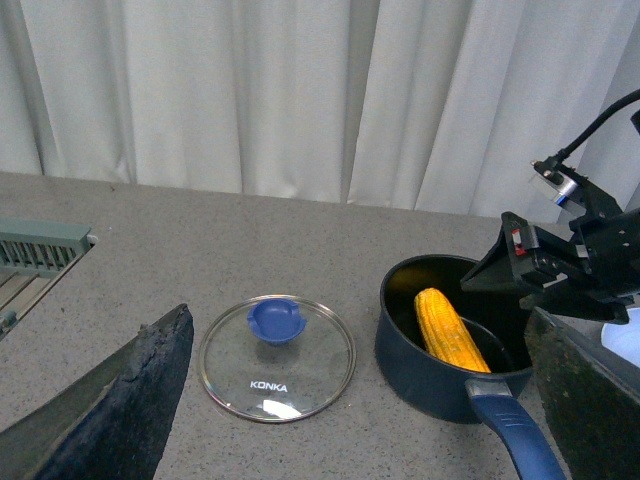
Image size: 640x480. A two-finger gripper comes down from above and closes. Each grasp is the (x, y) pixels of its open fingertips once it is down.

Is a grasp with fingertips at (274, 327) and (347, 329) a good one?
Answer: No

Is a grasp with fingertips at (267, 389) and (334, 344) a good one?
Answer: No

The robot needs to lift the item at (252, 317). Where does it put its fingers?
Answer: [[238, 340], [314, 338]]

